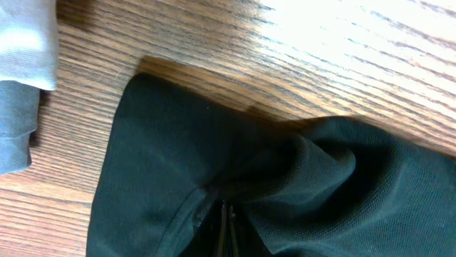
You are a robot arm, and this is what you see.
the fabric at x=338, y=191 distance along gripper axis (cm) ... 2.7
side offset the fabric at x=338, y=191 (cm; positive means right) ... +6.0
